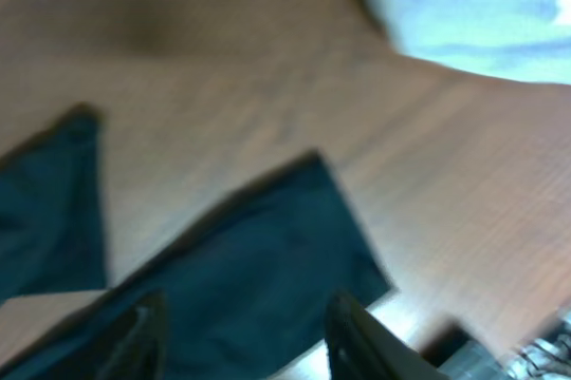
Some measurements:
Would you say the dark fabric at (13, 244) is left or right of the gripper? Tell me briefly.
Left, judging by the image.

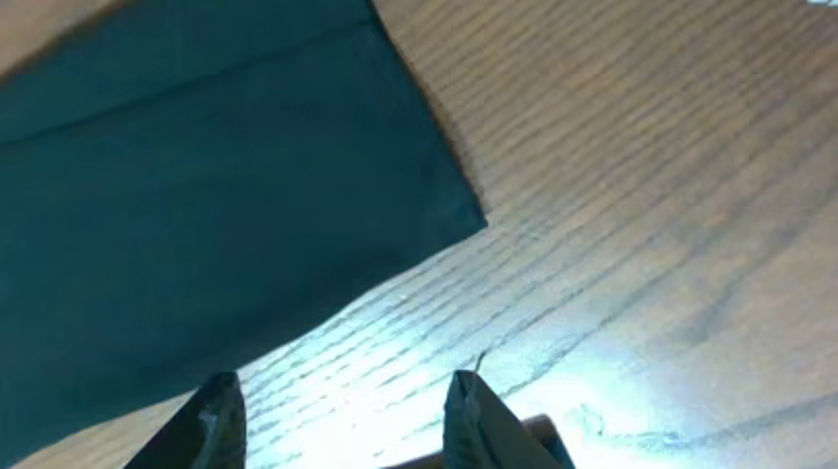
Would you say the dark fabric at (197, 178) is left or right of the gripper? Tell me briefly.
Left, judging by the image.

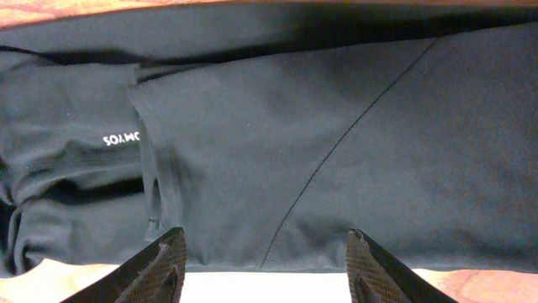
Would you say the black garment at (368, 135) is left or right of the gripper? Tell me briefly.
Right, judging by the image.

